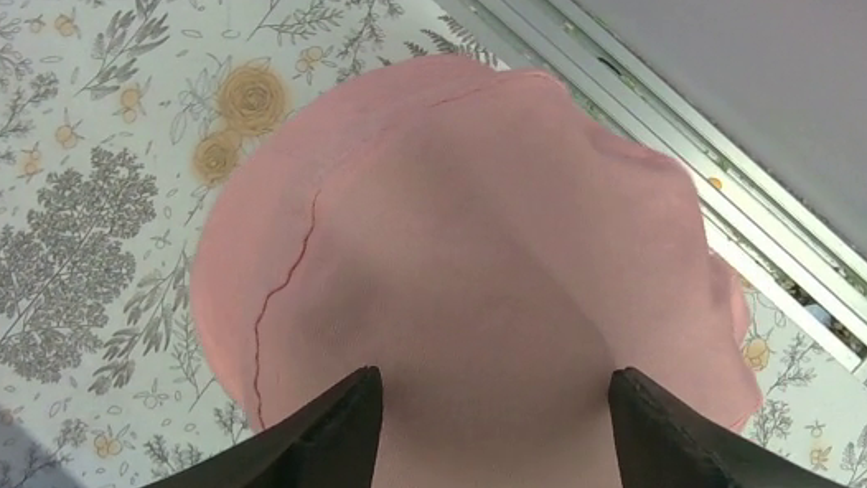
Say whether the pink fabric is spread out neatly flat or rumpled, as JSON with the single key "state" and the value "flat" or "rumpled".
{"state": "rumpled"}

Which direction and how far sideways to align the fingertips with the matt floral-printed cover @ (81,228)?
Left 10 inches.

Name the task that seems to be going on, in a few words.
Picking up or handling a cloth

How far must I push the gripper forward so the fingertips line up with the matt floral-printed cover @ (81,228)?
8 inches.

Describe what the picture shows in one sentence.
Two dark gripper fingers are over a crumpled pink cloth lying on a white surface printed with grey plants and yellow flowers, beside a pale metal-looking track and a plain grey area.

